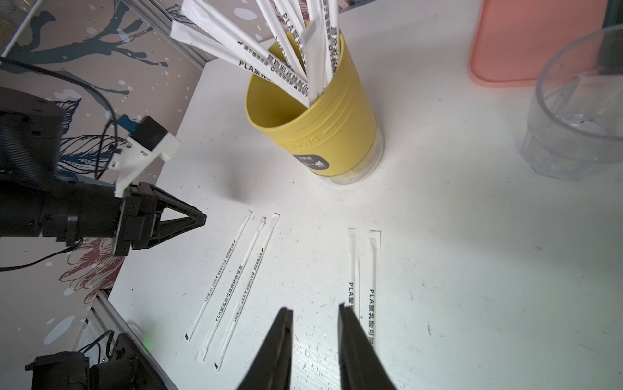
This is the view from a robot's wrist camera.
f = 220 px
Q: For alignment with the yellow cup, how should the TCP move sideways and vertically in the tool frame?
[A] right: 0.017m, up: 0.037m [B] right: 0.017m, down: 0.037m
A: A
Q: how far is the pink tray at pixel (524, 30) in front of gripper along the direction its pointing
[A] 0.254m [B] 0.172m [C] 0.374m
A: A
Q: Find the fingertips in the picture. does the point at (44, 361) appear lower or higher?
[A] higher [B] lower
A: B
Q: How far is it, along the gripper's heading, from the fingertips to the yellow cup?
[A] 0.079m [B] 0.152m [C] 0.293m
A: B
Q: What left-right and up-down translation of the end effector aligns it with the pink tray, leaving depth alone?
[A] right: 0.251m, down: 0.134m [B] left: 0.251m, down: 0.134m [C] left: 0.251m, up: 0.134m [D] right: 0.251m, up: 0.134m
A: D
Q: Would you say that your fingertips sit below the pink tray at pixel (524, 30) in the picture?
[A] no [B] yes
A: B
